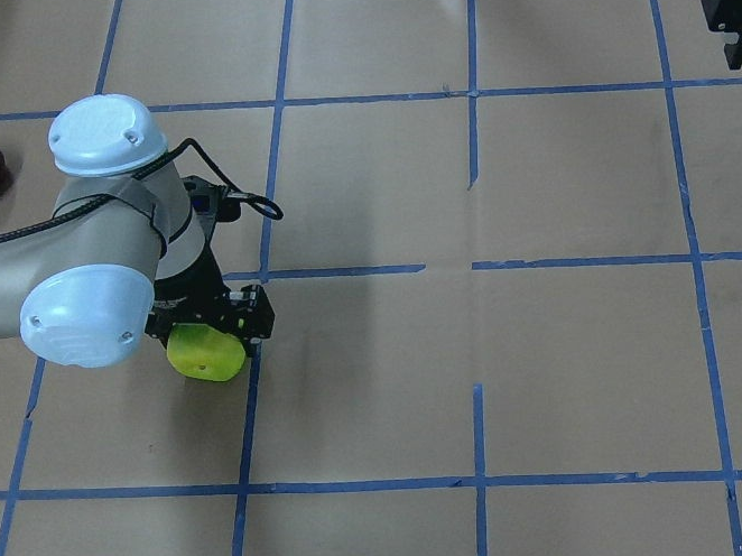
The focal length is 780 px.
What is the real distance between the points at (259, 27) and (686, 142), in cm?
57.5
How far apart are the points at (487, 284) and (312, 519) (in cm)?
30.7
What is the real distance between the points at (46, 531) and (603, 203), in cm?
68.6
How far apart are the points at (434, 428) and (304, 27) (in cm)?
57.2
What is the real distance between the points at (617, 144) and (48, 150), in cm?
62.0
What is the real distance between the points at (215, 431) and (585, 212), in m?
0.473
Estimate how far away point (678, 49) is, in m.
0.992
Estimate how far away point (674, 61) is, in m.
0.986
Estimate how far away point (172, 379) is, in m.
0.845
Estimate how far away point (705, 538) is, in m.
0.750
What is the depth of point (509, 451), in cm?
79.5
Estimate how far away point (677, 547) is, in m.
0.748
